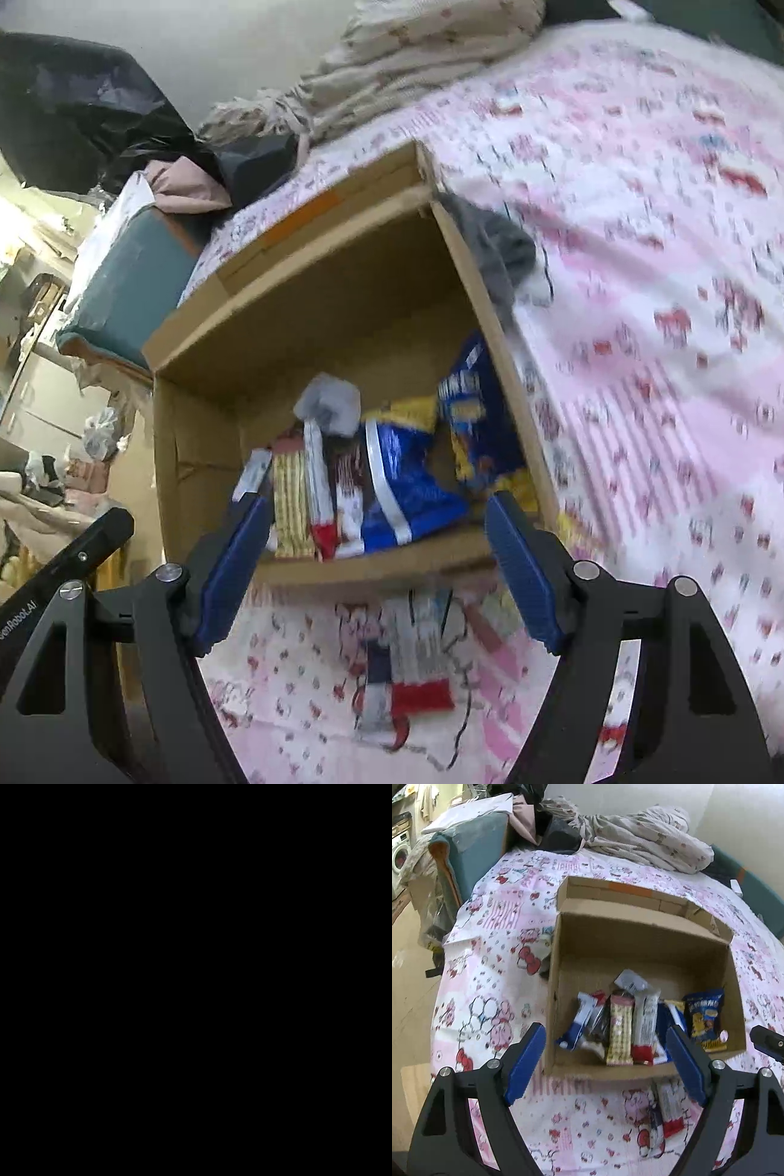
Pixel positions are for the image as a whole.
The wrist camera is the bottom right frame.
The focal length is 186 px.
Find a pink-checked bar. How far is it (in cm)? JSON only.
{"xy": [620, 1031], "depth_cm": 24.0}
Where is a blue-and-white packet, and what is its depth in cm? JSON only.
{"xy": [581, 1022], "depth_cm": 23.3}
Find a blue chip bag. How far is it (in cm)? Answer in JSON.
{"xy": [706, 1018], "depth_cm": 26.9}
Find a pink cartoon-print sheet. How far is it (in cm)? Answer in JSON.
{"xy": [489, 971], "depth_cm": 28.8}
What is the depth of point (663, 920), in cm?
27.8
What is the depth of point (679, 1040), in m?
0.094
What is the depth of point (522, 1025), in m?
0.255
